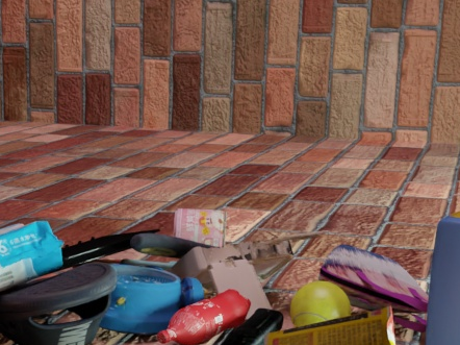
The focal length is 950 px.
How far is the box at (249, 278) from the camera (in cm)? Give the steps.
Edge pixels: (186, 253), (316, 236)
True span ≈ 16.0 cm
Apparent span = √((316 − 186)² + (253 − 236)²) = 131 px
Depth = focal length × true span / apparent span = 950 × 16.0 / 131 = 116.0 cm
